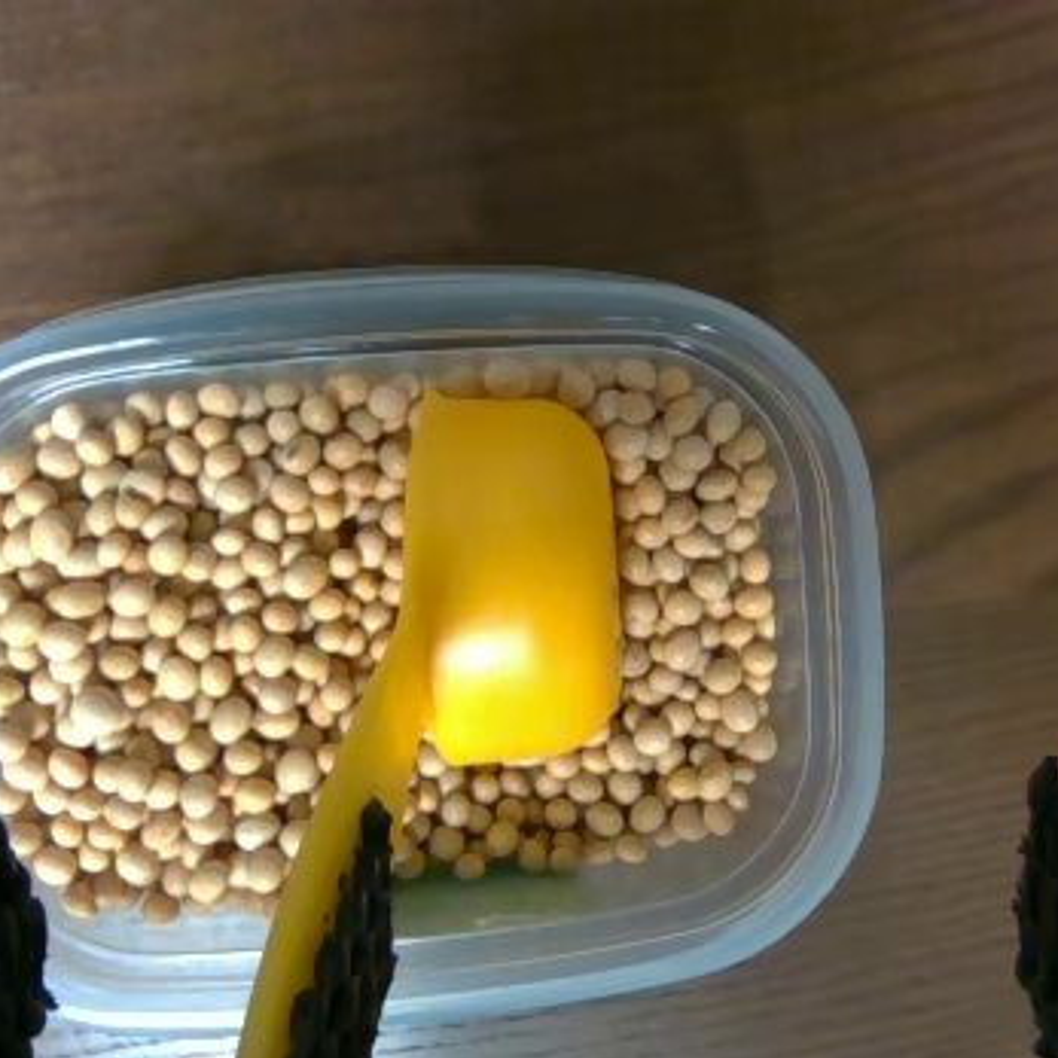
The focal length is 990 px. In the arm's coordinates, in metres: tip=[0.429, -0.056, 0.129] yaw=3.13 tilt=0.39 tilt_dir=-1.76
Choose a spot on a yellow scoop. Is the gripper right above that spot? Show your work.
Yellow scoop: at (498, 669)
Going straight down, the gripper lands at: (472, 745)
Gap right in the picture ≈ 0.004 m
Gap up in the picture ≈ 0.014 m
Picture right, in the arm's axes = (cos(yaw), sin(yaw)) = (cos(3.13), sin(3.13)) = (-1.000, 0.012)
Picture up, in the arm's axes = (-sin(yaw), cos(yaw)) = (-0.012, -1.000)
Move = gap right * picture right + gap up * picture up = 0.004 * (-1.000, 0.012) + 0.014 * (-0.012, -1.000) = (-0.004, -0.014) m
Goal = tip + move = (0.429, -0.056) + (-0.004, -0.014) = (0.425, -0.070) m
Distance to move = sqrt((-0.004)^2 + (-0.014)^2) = 0.015 m
Lined up (within 0.02 m)? 0.015 < 0.02, so yes
